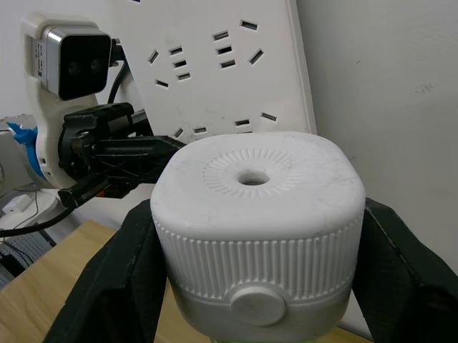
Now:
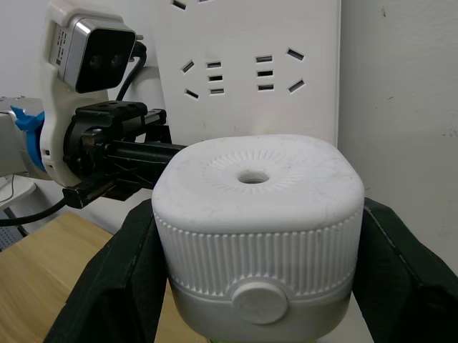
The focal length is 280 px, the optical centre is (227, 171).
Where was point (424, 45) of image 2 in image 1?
out of view
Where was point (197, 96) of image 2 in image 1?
[167, 85]
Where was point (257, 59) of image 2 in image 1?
[215, 37]
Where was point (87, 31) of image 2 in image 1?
[58, 39]
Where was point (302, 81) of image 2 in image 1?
[261, 51]
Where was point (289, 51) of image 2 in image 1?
[243, 23]
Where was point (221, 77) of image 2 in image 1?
[185, 62]
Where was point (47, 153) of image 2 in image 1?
[44, 161]
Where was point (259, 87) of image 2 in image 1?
[222, 65]
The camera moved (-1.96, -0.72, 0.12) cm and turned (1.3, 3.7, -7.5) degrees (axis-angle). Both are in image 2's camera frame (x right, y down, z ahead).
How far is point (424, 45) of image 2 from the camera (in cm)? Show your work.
Match in image 1: out of view, so can't triangulate
Estimated depth: about 14.9 cm
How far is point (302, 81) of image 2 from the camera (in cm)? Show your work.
Match in image 1: (261, 51)
Lens distortion: small
With the camera's turn undone = (261, 51) rotated by (-1.3, -3.7, 7.5) degrees = (257, 63)
Parallax in x = 257 - 302 = -45 px
Pixels from centre = 257 - 227 = 30 px
Depth = (focal length * move right - pixels from centre * move ahead) / parallax = (280 * (-1.96) - 30 * 0.12) / (-45) = (-548.8 - 3.6) / (-45) = -552.4 / (-45) = 12.3 cm
